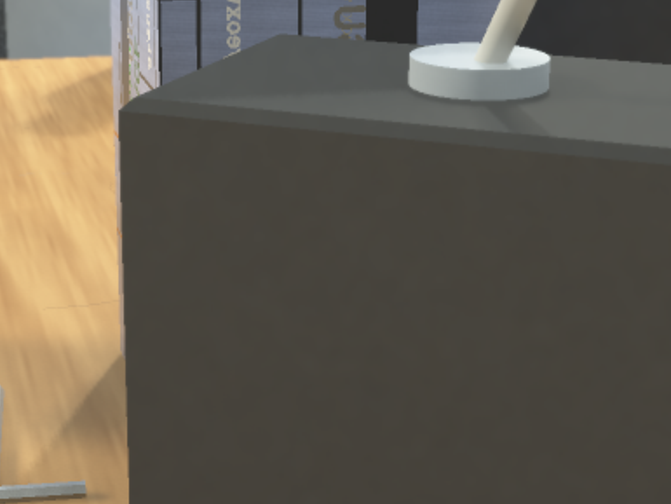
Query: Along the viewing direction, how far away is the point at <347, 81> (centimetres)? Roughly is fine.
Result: 27
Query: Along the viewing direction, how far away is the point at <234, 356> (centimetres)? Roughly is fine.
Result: 27
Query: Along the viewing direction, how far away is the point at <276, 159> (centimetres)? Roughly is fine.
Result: 25
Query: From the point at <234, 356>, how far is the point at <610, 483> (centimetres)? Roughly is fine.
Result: 6
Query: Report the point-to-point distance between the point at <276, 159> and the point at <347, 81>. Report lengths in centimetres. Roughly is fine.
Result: 3
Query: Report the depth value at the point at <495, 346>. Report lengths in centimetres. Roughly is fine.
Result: 25
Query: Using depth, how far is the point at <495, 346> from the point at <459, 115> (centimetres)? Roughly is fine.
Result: 4
